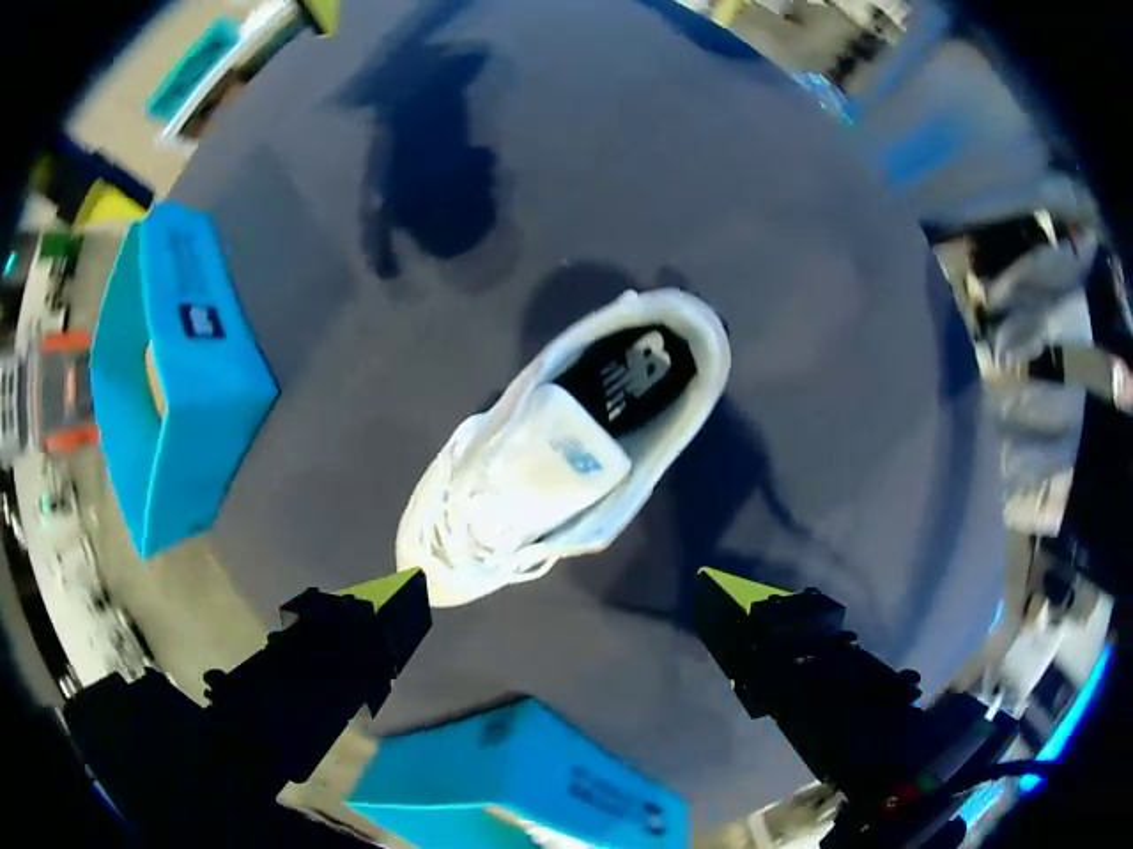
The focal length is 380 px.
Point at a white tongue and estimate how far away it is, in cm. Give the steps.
Position in the image: (556, 464)
Opposite edges: (501, 444), (571, 517)
Size in pixels = sqrt((571 - 501)^2 + (517 - 444)^2) = 101 px
True size ≈ 5.3 cm
Distance = focal length * true size / size in pixels = 380 * 5.3 / 101 = 19.9 cm
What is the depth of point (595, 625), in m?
0.303
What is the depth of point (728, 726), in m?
0.311
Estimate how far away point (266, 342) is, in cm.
29.6
